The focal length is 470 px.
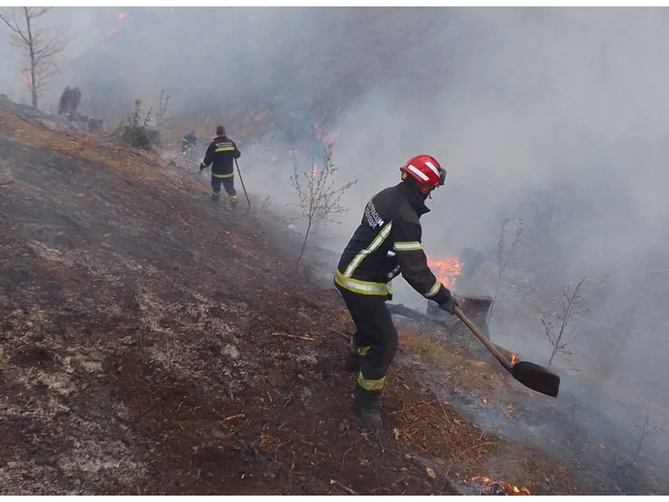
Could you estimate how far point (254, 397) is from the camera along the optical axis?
3.65m

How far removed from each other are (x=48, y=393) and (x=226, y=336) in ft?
5.03

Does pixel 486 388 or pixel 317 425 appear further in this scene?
pixel 486 388

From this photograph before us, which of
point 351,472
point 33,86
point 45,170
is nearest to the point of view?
point 351,472

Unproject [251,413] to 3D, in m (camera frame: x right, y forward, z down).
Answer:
(-0.62, 3.47, 1.20)

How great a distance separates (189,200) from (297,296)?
351cm

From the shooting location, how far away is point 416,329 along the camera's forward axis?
6410 mm

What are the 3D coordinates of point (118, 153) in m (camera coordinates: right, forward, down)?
(-4.31, 9.34, -1.94)

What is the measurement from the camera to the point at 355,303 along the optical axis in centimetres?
372

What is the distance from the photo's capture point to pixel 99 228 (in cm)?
566

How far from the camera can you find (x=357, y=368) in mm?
4311

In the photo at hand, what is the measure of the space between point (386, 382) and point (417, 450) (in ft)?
2.70

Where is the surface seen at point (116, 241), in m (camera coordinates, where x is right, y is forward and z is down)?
(-2.54, 5.47, -0.11)

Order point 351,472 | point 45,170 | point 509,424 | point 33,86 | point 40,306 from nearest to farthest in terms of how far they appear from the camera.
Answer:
point 351,472, point 40,306, point 509,424, point 45,170, point 33,86

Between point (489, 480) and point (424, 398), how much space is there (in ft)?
3.09

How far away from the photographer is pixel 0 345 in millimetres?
3264

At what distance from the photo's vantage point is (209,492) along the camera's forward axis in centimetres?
278

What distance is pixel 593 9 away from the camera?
16.6 metres

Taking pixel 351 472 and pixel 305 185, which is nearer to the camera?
pixel 351 472

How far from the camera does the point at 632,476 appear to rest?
14.4 feet

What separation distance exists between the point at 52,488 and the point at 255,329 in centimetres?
224

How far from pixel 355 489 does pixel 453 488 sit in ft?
2.41

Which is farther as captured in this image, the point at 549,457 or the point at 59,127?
the point at 59,127
